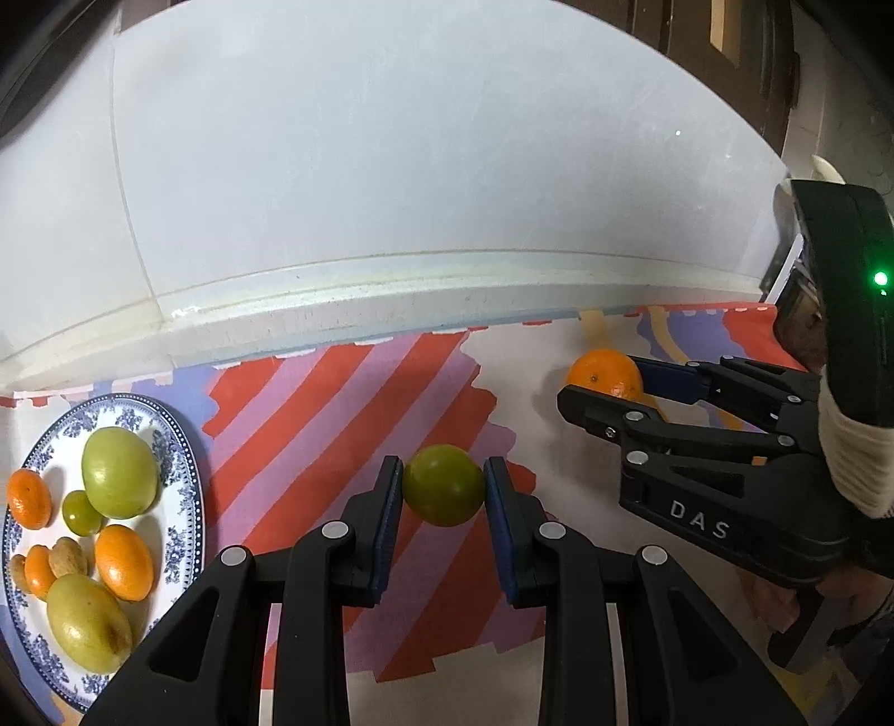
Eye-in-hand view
The smooth round green fruit at (442,482) width? Answer: 29 millimeters
